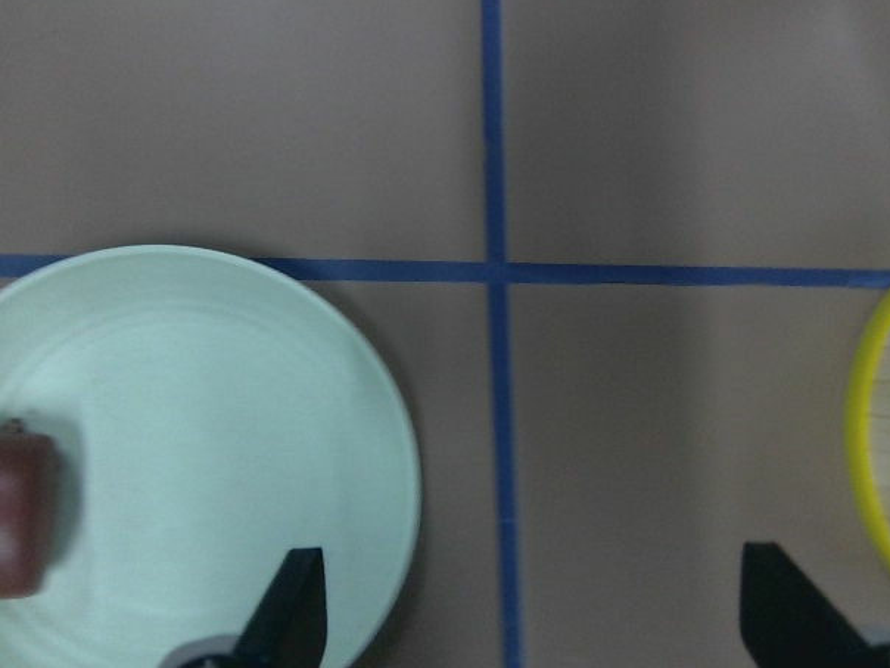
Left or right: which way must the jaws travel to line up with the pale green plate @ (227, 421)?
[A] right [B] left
B
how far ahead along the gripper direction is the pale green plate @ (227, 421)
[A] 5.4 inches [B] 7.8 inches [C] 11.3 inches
A
